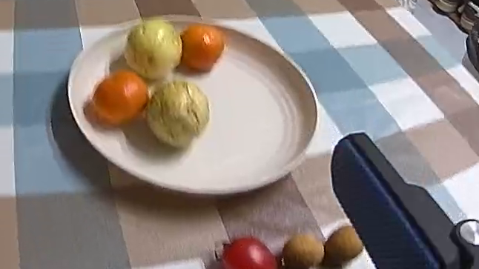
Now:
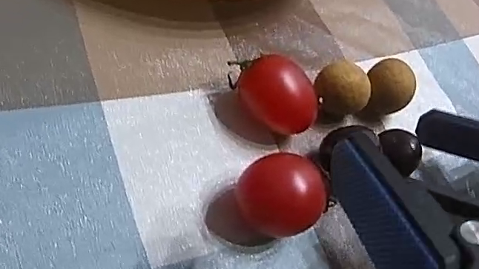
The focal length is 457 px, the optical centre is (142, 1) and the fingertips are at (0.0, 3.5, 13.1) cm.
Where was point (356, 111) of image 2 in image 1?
[313, 266]
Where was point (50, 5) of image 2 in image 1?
[100, 208]
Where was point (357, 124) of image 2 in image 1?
out of view
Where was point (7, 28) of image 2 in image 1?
[72, 225]
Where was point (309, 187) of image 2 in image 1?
out of view
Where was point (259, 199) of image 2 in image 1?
out of view
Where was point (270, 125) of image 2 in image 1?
out of view
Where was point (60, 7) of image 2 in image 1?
[107, 209]
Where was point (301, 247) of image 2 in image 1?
out of view
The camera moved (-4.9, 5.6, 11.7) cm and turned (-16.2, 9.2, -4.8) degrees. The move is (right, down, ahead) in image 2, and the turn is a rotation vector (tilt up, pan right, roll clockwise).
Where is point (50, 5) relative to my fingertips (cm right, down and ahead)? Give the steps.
Same point in image 1: (100, 208)
Lens distortion: too large to triangulate
Depth ≈ 22.4 cm
Right of the camera = (x − centre x) × depth ÷ focal length = (50 − 142) × 22.4 ÷ 457 = -4.5 cm
Down from the camera = (y − centre y) × depth ÷ focal length = (5 − 1) × 22.4 ÷ 457 = 0.2 cm
Offset = (right, down, depth) − fingertips = (-4.5, 0.2, 22.4) − (0.0, 3.5, 13.1) = (-4.5, -3.3, 9.3) cm
Between the fingers? no
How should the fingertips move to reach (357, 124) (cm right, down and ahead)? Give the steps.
Same point in image 1: out of view, so can't triangulate
Depth ≈ 20.3 cm
Right of the camera ≈ 10.7 cm
Down from the camera ≈ 6.1 cm
Offset = (right, down, depth) − fingertips = (10.7, 6.1, 20.3) − (0.0, 3.5, 13.1) = (10.7, 2.6, 7.2) cm
Between the fingers? no
